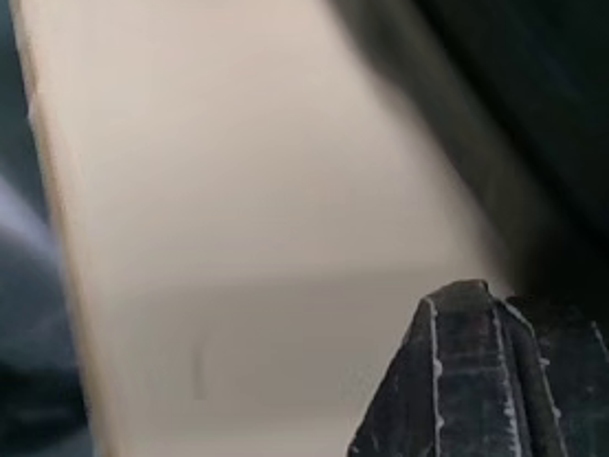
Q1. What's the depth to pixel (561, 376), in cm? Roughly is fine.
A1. 7 cm

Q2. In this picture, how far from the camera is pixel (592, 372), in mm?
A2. 73 mm

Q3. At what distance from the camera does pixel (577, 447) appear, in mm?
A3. 64 mm

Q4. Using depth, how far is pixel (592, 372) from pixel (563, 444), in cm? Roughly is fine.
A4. 1 cm

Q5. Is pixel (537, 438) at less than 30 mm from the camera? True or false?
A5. false

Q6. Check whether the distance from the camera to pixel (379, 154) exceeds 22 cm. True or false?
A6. false

